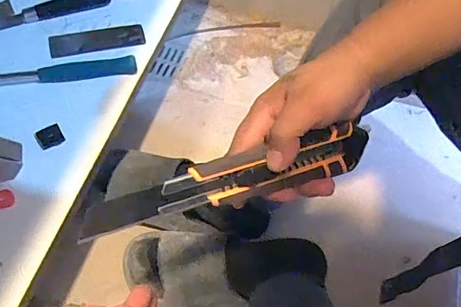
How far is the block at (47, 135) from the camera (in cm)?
55.3
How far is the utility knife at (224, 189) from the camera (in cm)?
34.6
